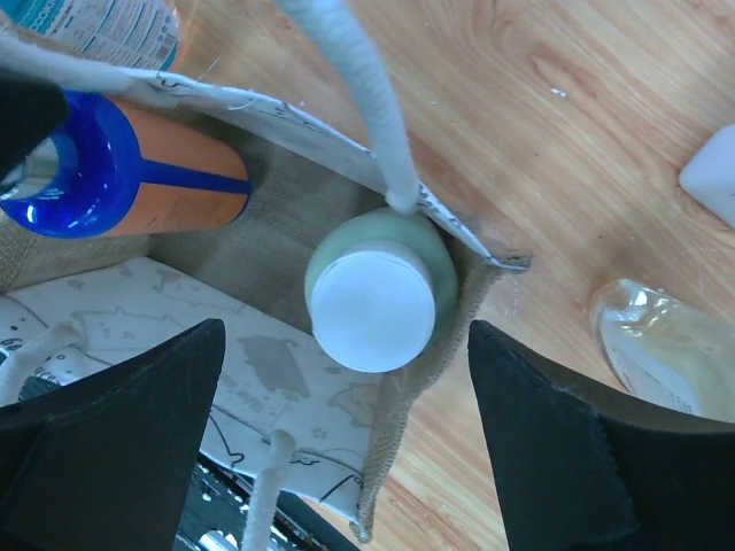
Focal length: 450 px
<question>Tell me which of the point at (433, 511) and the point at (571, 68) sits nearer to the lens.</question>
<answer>The point at (571, 68) sits closer.</answer>
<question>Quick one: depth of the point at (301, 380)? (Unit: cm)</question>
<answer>Close to 27.2 cm.</answer>
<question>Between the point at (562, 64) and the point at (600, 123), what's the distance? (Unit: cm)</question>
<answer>Just about 4.5 cm.</answer>
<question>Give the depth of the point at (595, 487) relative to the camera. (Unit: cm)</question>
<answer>Approximately 6.9 cm.</answer>
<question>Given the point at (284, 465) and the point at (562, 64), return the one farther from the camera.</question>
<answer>The point at (562, 64) is the farther one.</answer>
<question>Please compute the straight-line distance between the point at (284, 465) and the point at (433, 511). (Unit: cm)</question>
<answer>Estimated: 21.1 cm.</answer>
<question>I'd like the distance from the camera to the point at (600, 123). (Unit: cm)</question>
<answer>About 28.7 cm.</answer>
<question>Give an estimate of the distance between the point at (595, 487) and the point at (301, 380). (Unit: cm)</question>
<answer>Straight line: 21.9 cm.</answer>
